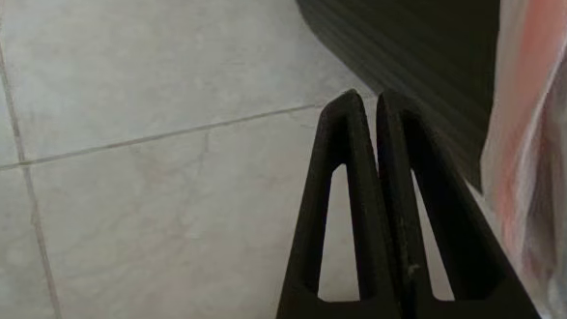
Could you tell me how far apart the spot at pixel <79, 91> and the spot at pixel <316, 18> really are? A rough figure will do.
Answer: 0.15 m
How far are the spot at pixel <75, 176> and the spot at pixel <528, 110> from each other? A rough figure will do.
Answer: 0.30 m
What's the range from the camera to the spot at pixel <528, 110>? A rough figure will do.
Answer: 0.18 m
the depth at the spot at pixel <66, 127>? A rough figure will do.
Answer: 0.38 m
